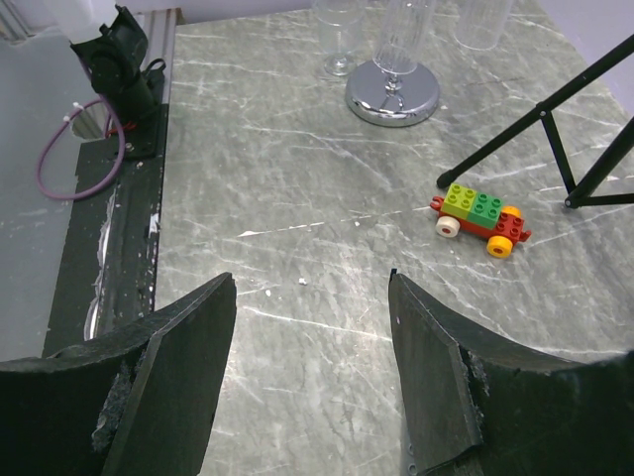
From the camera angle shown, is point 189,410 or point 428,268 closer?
point 189,410

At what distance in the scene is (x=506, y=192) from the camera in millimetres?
516

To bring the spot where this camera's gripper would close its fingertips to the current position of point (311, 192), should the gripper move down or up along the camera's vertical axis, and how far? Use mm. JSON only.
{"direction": "up", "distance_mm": 77}

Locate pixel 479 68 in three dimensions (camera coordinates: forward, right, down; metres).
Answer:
(0.650, 0.263, -0.281)

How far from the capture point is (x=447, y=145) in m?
0.56

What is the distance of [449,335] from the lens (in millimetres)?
86

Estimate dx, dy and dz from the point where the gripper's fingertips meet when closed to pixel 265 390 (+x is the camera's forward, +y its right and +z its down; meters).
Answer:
(0.249, -0.054, 0.140)

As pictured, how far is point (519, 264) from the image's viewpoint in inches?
18.20

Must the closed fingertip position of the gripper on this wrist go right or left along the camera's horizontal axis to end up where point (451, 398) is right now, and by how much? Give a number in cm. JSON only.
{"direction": "right", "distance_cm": 3.0}

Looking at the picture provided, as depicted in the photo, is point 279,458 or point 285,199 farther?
point 285,199

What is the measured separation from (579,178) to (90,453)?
0.61m

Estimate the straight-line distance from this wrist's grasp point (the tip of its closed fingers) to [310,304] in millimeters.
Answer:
301

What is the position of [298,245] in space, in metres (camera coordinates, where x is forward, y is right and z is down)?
(0.485, -0.032, 0.012)

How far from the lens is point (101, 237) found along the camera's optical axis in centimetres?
49.6

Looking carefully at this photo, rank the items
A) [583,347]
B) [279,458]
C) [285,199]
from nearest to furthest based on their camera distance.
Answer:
[279,458] < [583,347] < [285,199]

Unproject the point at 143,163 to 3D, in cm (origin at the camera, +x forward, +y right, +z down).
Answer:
(56.2, -26.3, -10.6)

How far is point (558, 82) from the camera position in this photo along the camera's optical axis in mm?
627

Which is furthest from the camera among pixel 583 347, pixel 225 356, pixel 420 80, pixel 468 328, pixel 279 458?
pixel 420 80

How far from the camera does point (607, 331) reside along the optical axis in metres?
0.42

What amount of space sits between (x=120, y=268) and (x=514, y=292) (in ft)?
1.54

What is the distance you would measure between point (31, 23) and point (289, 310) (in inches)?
30.87

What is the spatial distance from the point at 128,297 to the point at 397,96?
467 mm

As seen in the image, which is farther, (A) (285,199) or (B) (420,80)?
(B) (420,80)

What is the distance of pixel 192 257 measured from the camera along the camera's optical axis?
1.579 ft

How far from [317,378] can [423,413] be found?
0.33 m

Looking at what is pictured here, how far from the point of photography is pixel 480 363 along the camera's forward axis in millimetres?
68

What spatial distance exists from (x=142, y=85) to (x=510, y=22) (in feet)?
2.16
